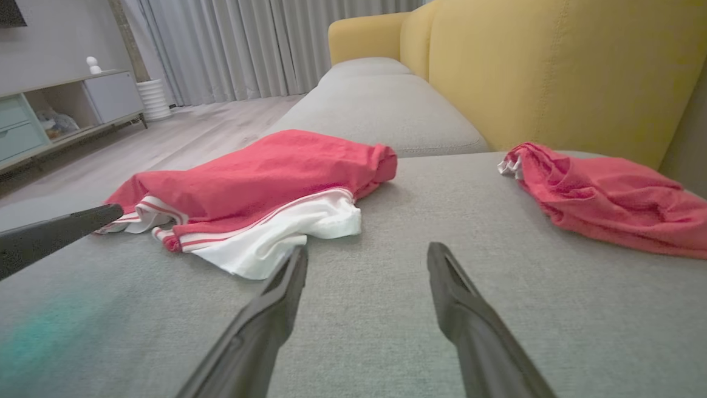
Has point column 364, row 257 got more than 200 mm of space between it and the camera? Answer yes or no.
yes
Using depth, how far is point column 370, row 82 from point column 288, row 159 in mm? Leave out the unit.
1055
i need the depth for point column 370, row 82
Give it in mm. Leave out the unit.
1263
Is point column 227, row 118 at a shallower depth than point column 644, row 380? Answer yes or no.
no
